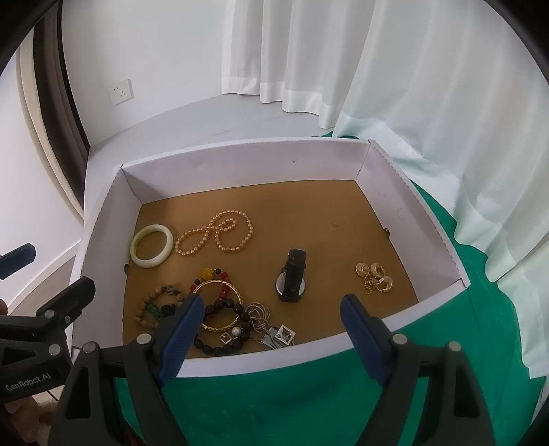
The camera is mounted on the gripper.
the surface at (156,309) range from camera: 23.7 cm
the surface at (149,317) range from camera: 23.3 cm
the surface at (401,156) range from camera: 42.1 cm
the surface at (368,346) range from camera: 7.2 cm
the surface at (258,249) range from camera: 30.7 cm
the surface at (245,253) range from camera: 30.2 cm
